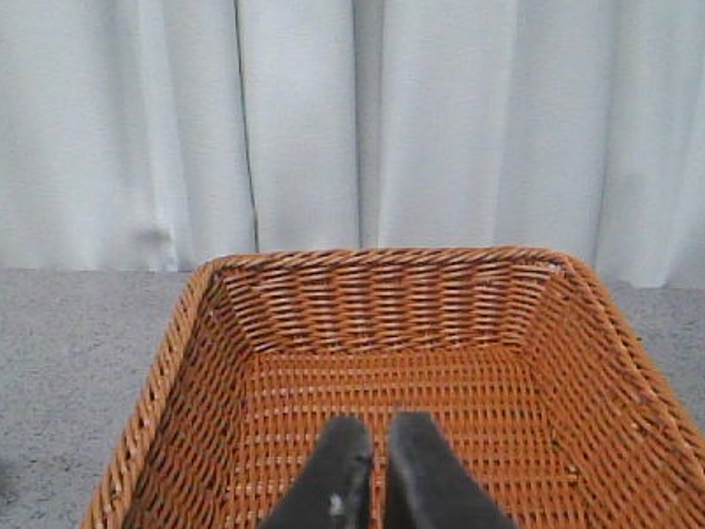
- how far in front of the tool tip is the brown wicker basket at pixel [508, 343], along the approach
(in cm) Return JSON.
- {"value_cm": 39.4}
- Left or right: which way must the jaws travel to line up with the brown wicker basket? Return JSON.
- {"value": "right"}
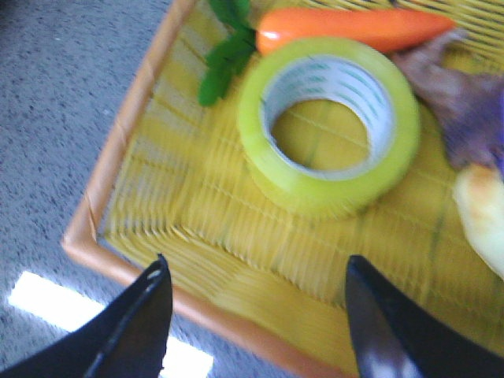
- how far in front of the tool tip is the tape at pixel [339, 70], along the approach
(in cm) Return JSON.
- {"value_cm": 17.2}
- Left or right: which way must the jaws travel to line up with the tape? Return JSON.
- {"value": "right"}
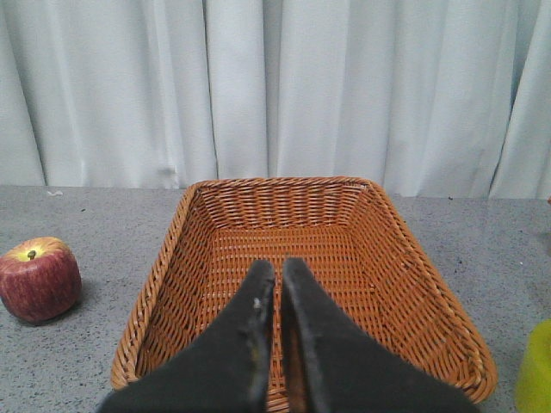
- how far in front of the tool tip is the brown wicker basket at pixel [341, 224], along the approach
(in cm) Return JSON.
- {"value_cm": 39.4}
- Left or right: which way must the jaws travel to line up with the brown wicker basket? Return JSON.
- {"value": "right"}
